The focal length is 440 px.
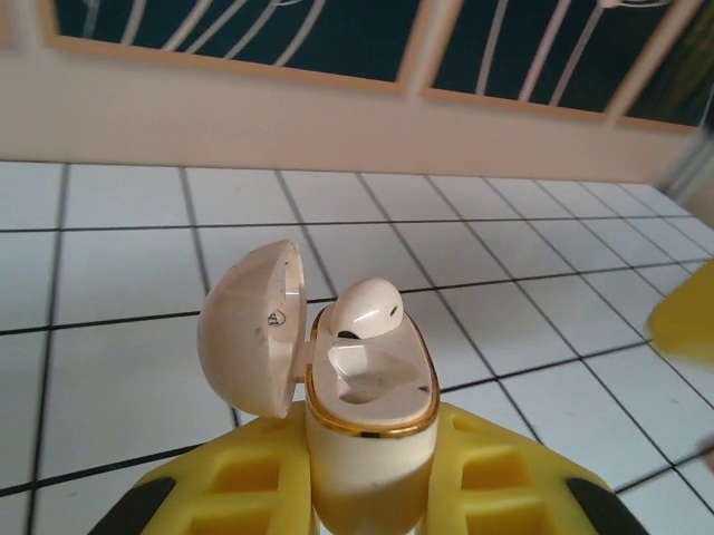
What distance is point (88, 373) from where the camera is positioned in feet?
0.859

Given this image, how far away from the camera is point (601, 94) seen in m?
0.601

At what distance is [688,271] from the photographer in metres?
0.574

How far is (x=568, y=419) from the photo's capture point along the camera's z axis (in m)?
0.334

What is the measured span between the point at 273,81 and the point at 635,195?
63.4cm

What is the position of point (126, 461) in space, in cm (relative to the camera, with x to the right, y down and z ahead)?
(-12.1, 10.2, 23.2)

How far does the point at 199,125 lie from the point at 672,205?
2.506 feet

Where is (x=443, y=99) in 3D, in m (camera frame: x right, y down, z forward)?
(0.103, -0.198, 0.511)

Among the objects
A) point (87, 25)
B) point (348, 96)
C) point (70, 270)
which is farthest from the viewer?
point (348, 96)

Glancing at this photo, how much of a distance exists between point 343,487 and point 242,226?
14.10 inches

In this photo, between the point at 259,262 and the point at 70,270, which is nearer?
the point at 259,262

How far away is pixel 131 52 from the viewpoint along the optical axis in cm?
36.7

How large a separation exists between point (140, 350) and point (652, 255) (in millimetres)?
616

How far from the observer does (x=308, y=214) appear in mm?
443

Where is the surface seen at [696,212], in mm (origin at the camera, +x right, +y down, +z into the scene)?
(614, -104, 784)

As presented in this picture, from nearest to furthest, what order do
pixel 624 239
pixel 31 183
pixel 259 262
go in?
pixel 259 262, pixel 31 183, pixel 624 239

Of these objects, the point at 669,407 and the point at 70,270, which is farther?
the point at 669,407

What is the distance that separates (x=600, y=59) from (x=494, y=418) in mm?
496

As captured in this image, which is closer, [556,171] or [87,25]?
[87,25]

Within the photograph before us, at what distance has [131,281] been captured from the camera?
1.059ft

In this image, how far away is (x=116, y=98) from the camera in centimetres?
38.6

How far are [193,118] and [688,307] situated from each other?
417 mm

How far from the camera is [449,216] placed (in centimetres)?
51.5
